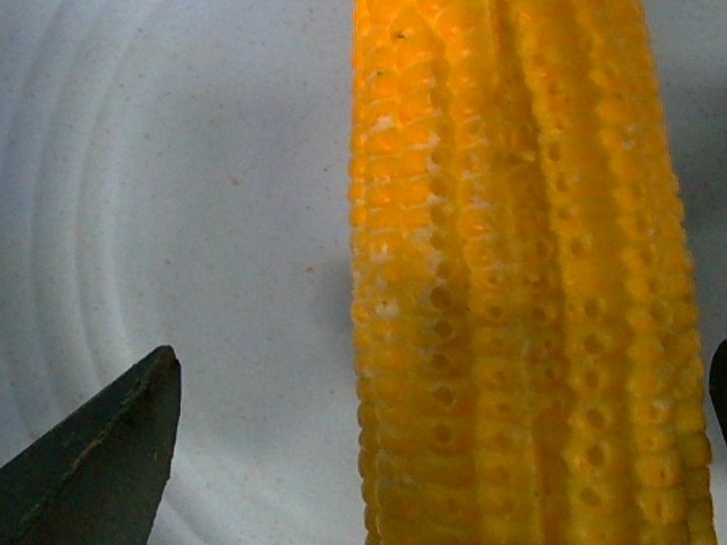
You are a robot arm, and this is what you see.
distance from fingertips to the cob at (519, 258): 2.9 cm
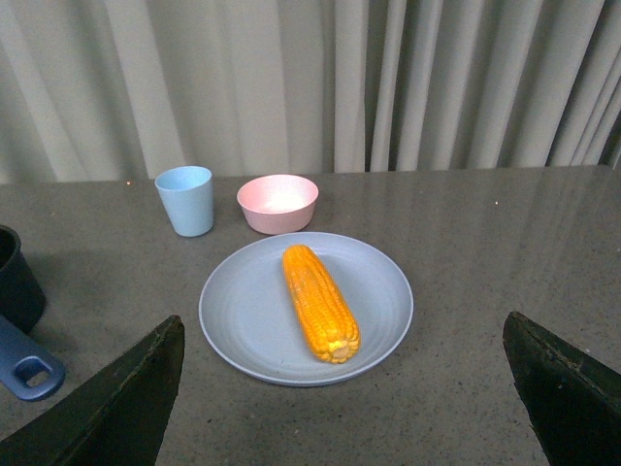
distance from fingertips to the corn: 27.1 cm
